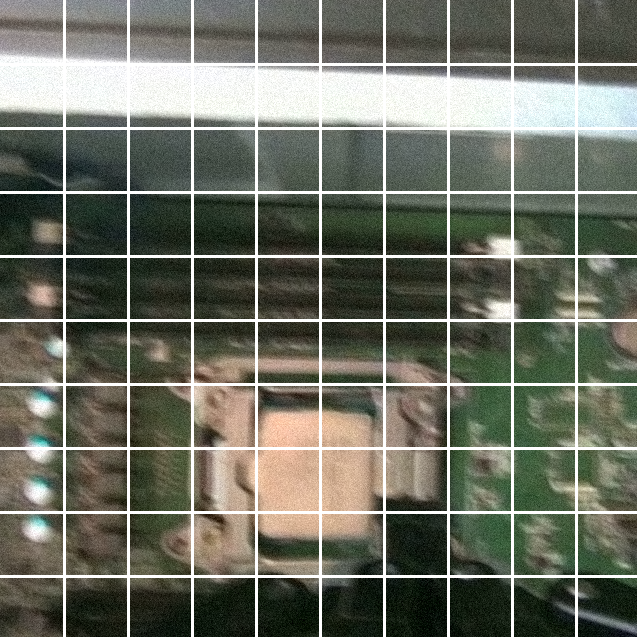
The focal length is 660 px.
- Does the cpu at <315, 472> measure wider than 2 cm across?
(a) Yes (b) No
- a
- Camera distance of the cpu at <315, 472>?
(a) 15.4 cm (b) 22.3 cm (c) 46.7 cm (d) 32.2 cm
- b
